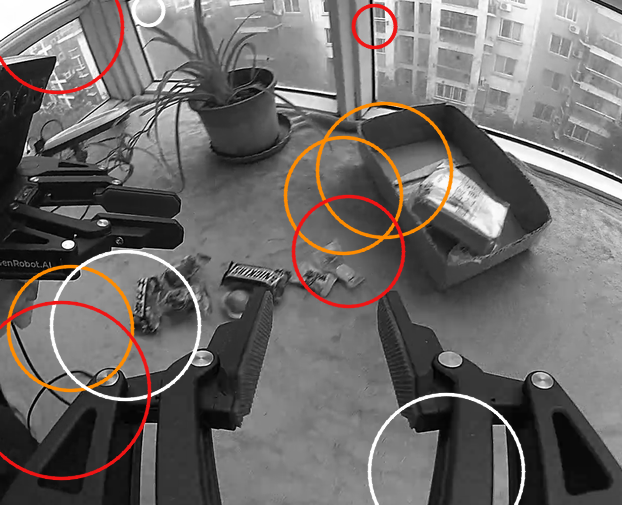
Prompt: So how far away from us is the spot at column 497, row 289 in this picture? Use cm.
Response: In this image, the depth of the spot at column 497, row 289 is roughly 32.9 cm.

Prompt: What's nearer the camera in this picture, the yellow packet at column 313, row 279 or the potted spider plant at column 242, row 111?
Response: Between the potted spider plant at column 242, row 111 and the yellow packet at column 313, row 279, the nearer to the camera turns out to be the yellow packet.

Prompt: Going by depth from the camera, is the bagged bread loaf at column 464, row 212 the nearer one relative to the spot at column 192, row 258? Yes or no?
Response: Yes

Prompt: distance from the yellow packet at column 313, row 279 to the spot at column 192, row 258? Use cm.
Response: The distance separating the yellow packet at column 313, row 279 and the spot at column 192, row 258 is roughly 14.9 cm.

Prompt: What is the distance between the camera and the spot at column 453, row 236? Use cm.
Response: Along the camera's viewing axis, the spot at column 453, row 236 is 34.4 cm out.

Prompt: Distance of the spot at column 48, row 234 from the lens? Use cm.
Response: Measured from the camera, the spot at column 48, row 234 is 11.2 cm away.

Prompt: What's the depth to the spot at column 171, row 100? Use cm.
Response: Relative to the camera, the spot at column 171, row 100 sits at a depth of 43.1 cm.

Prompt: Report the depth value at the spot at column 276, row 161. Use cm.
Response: The spot at column 276, row 161 sits 51.1 cm from the camera.

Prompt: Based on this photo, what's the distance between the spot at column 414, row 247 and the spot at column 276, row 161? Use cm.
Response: In the real scene, the spot at column 414, row 247 and the spot at column 276, row 161 are separated by 26.6 cm, point to point.

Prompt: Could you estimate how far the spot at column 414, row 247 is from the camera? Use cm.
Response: The z-distance from the camera to the spot at column 414, row 247 is 37.9 cm.

